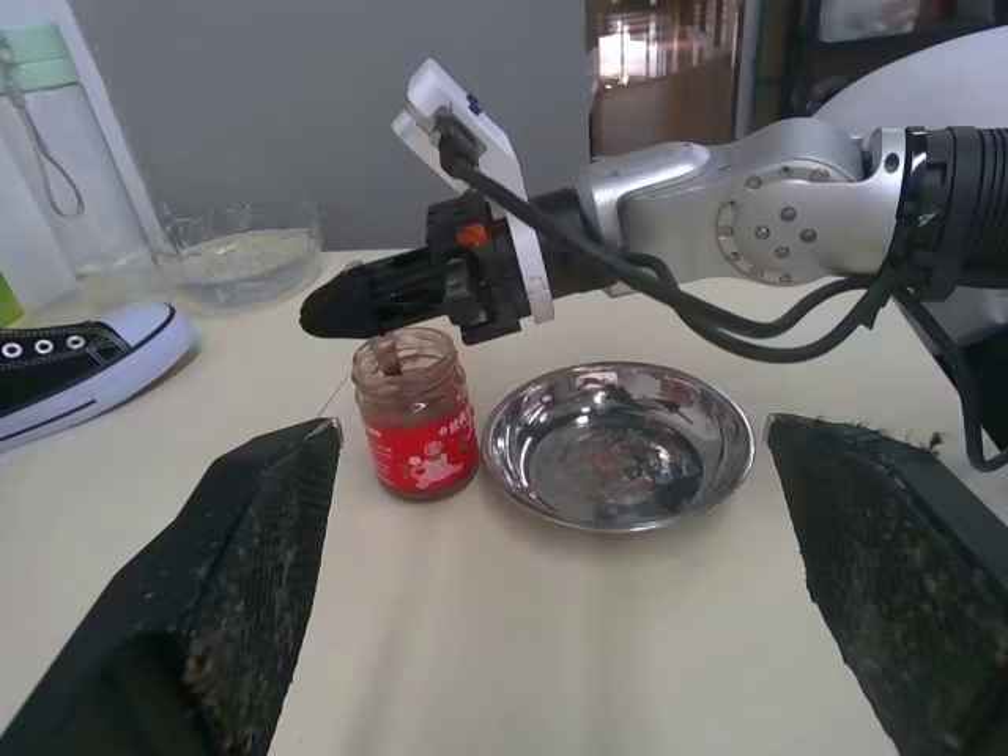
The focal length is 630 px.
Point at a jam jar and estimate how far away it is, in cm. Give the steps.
Location: (418, 413)
Edge pixels: (364, 426), (469, 404)
Size in the image = sqrt((469 - 364)^2 + (426 - 404)^2) = 107 px
True size ≈ 5.4 cm
Depth = focal length * true size / size in the image = 630 * 5.4 / 107 = 31.8 cm
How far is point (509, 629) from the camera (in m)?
0.262
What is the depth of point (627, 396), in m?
0.364
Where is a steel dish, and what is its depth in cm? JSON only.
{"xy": [618, 446], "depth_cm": 34.2}
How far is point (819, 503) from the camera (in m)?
0.086
